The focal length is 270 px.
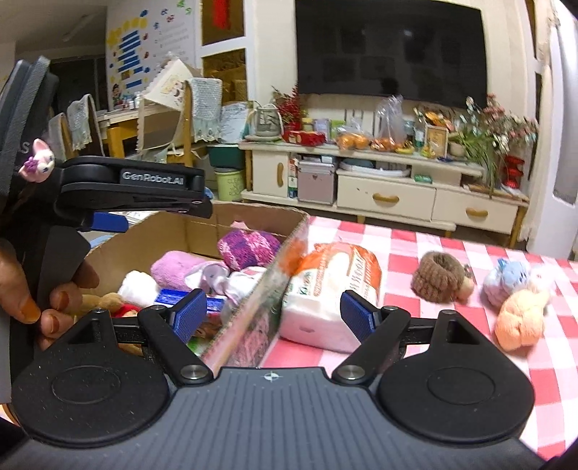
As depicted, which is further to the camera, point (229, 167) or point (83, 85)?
point (83, 85)

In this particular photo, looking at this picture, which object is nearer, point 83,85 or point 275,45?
point 275,45

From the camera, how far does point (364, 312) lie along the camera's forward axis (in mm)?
103

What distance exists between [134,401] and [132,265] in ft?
1.14

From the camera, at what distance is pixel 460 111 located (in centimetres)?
116.8

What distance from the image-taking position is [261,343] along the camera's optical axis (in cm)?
25.3

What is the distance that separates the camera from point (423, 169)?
121.0 cm

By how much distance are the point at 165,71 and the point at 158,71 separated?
2.739 ft

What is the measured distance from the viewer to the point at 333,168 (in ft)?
4.49

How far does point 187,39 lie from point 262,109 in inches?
39.06

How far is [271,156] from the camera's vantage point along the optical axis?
1529 millimetres

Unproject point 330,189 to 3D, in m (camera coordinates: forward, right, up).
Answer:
(1.418, 0.291, 0.196)

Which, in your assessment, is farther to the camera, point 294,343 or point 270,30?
point 270,30

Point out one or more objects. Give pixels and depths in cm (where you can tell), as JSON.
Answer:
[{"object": "orange plush", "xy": [520, 317]}, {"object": "tissue pack", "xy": [325, 289], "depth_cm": 27.0}, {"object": "blue-white plush", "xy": [506, 276]}]

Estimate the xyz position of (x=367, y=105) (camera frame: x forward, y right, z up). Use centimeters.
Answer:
(141.7, 54.5, 71.6)

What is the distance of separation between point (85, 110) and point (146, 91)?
39.6cm

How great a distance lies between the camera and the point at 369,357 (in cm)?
6.4

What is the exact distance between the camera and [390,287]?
0.36 meters
